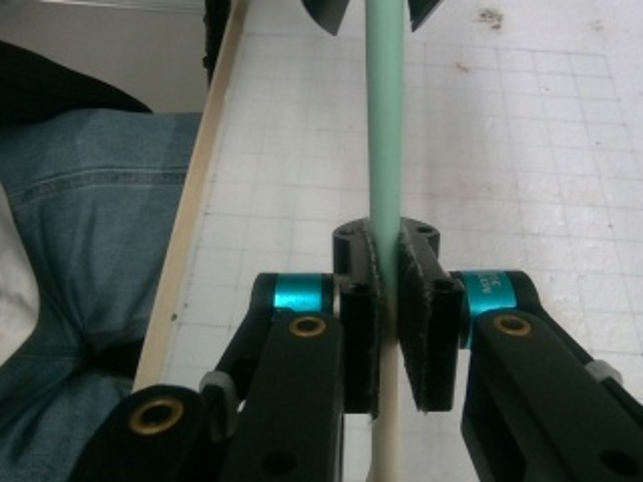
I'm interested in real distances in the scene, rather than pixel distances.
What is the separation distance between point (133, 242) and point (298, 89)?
0.543ft

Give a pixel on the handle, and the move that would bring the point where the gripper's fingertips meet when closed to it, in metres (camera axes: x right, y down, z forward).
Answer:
(384, 121), offset (-0.001, -0.030, -0.027)

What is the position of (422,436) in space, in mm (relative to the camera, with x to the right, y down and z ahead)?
(43, 82, 181)

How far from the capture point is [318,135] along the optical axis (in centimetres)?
25.4

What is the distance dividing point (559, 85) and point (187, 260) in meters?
0.25

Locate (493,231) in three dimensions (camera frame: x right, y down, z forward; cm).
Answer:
(8.9, -0.5, 22.3)

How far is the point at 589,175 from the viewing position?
0.24m

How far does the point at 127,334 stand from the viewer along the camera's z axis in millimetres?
352

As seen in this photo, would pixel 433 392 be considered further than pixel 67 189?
No

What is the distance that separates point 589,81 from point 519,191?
104 mm

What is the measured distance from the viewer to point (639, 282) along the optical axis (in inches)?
8.23

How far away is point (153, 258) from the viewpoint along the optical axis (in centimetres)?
32.9

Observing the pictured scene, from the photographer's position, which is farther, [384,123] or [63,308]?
[63,308]

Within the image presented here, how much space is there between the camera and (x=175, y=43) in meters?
1.23

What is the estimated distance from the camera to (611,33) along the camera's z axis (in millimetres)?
289

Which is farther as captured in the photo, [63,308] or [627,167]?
[63,308]

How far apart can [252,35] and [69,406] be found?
0.28 meters

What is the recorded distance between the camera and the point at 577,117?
0.26m
